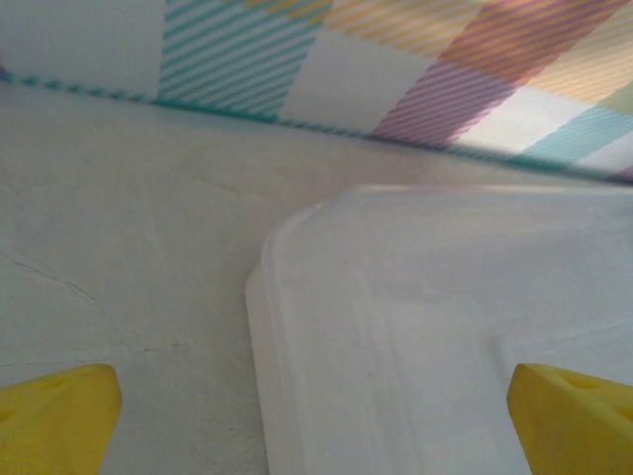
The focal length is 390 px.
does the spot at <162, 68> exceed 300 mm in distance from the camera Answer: No
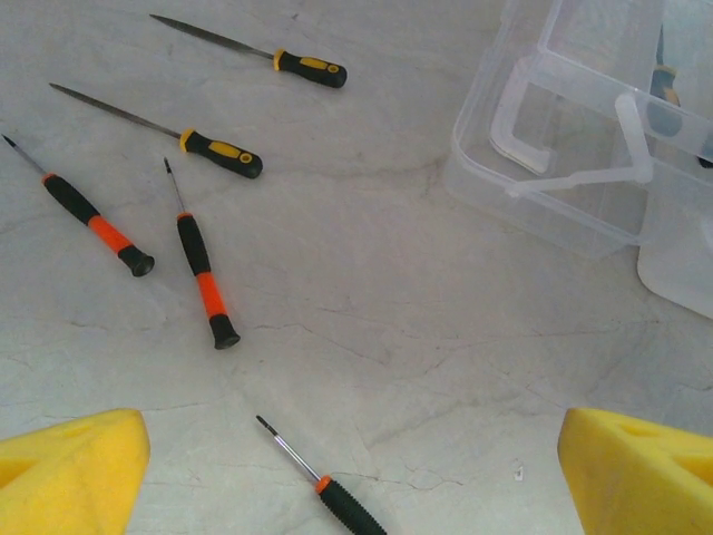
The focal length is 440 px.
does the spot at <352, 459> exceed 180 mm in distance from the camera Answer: Yes
